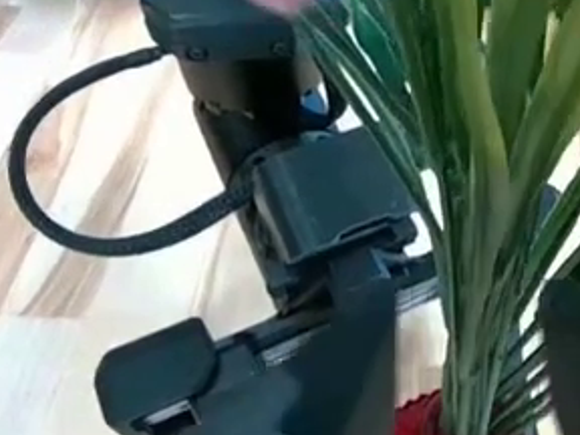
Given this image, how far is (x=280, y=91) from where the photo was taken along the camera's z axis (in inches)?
9.44

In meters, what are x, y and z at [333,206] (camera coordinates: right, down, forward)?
(0.015, -0.004, 0.216)

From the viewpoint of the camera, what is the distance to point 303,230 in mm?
217

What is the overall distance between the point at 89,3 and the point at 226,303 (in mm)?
291

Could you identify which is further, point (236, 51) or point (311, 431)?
point (236, 51)

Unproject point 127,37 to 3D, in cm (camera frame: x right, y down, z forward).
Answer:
(-11.1, -12.8, 49.0)

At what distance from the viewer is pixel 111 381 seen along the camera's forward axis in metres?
0.227

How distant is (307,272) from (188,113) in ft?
0.761

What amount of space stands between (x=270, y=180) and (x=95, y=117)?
250 mm

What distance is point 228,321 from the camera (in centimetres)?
33.9

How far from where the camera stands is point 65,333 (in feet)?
1.132

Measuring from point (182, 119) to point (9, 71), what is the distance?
130mm

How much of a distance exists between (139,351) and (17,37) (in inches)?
13.61

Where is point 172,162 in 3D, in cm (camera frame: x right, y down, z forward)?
(-6.7, -3.3, 41.0)

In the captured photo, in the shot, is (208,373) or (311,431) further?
(208,373)

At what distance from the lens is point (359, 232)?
220 mm

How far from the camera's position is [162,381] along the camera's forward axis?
224 millimetres

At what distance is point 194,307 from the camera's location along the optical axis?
0.346 meters

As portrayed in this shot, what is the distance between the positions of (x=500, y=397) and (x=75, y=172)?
32.4 centimetres

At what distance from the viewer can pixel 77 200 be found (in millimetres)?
398
